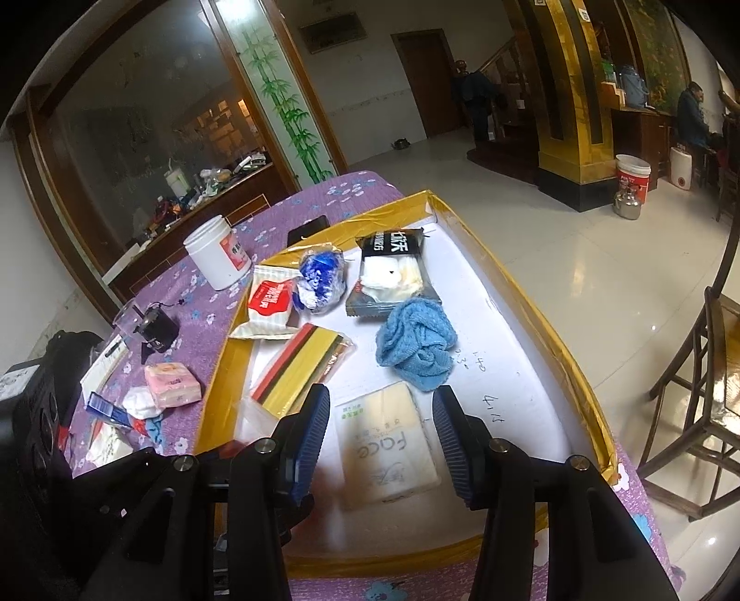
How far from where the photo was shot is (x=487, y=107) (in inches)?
88.11

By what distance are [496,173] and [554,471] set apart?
2.864 metres

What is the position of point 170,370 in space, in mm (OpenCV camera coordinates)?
(-237, 59, 261)

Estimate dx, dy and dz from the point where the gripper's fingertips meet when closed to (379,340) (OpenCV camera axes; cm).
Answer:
(0.0, -2.2, 5.6)

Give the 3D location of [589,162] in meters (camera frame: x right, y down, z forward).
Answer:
(1.400, -1.030, 1.272)

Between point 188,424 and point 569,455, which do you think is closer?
point 569,455

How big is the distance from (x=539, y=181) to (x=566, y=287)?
116.7 centimetres

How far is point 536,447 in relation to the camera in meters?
0.122

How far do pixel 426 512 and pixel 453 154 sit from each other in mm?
3794

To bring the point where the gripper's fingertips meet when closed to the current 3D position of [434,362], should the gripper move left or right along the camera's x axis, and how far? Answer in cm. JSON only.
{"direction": "right", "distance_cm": 3.3}

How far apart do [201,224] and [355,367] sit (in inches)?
50.96

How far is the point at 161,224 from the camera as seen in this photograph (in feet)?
3.578

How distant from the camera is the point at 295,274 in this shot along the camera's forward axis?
1.067ft

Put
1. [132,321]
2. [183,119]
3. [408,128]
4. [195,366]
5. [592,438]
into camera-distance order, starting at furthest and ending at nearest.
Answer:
[408,128] → [183,119] → [132,321] → [195,366] → [592,438]

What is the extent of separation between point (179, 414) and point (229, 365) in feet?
0.371

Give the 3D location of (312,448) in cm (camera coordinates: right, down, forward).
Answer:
(-2.2, 4.4, 8.7)

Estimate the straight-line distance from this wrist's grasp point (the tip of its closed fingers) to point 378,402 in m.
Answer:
0.033

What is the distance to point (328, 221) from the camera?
0.467 metres

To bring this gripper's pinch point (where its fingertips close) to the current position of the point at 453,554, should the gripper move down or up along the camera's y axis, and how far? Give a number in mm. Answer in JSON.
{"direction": "down", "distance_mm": 57}

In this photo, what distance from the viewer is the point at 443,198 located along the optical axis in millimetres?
2194

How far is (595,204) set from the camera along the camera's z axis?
145.1 cm

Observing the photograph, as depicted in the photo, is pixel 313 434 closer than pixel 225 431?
Yes

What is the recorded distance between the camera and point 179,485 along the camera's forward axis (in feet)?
0.171

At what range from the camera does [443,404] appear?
0.104 m

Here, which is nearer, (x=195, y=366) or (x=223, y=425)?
(x=223, y=425)

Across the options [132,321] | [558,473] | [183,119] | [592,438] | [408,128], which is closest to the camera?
[558,473]

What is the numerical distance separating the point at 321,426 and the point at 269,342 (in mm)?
198
